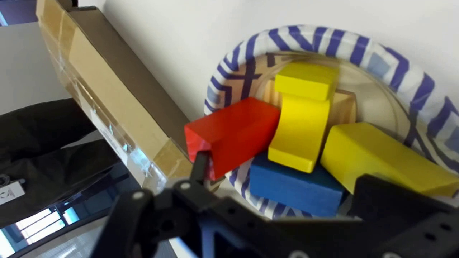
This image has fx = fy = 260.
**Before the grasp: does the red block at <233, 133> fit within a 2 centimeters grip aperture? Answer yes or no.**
no

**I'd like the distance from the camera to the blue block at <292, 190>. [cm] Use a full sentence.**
The blue block at <292, 190> appears at a camera distance of 17.3 centimeters.

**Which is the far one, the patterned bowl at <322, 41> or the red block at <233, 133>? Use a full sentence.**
Of the patterned bowl at <322, 41> and the red block at <233, 133>, the camera is farther from the red block.

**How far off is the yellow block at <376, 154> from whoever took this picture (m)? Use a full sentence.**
Relative to the camera, the yellow block at <376, 154> sits at a depth of 0.137 meters.

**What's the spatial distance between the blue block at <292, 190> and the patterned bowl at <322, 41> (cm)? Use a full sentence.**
From the blue block at <292, 190> to the patterned bowl at <322, 41> it is 9.7 centimeters.

